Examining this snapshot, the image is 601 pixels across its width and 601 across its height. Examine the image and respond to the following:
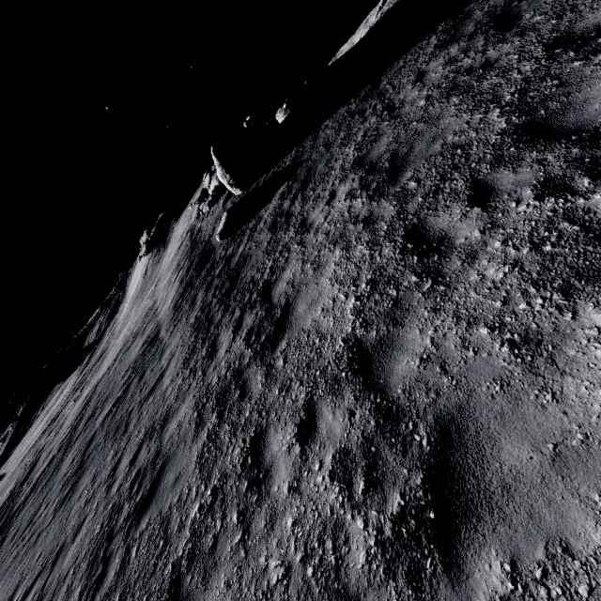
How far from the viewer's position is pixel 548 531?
203 centimetres

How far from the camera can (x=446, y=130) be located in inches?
232

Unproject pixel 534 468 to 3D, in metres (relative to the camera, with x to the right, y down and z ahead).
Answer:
(1.76, 1.26, 2.26)

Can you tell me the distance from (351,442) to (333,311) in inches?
87.8

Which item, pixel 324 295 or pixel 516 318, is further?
pixel 324 295

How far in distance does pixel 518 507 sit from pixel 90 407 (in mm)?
16663

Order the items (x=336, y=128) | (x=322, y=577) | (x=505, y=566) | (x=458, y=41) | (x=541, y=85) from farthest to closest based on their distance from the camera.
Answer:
(x=336, y=128) → (x=458, y=41) → (x=541, y=85) → (x=322, y=577) → (x=505, y=566)

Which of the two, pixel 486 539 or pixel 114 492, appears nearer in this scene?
pixel 486 539

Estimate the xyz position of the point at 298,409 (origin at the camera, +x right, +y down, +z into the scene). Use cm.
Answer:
(-3, 162, 444)

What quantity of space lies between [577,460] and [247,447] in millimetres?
4012

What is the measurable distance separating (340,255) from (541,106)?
3775 mm

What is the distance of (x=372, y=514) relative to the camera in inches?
113

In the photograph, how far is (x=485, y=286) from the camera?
345 cm

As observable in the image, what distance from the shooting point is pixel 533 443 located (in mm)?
2346

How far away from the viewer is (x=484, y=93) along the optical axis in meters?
5.73

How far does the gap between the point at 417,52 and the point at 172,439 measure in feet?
41.6

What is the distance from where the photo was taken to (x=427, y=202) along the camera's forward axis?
504cm

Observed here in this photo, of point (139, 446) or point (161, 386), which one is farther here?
point (161, 386)

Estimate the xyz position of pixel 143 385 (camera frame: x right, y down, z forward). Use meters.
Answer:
(-5.48, 2.96, 10.47)

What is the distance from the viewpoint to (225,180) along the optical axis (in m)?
13.6

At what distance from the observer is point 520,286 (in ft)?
10.4

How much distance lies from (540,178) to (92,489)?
468 inches

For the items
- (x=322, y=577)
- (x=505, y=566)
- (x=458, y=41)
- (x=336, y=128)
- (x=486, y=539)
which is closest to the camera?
(x=505, y=566)
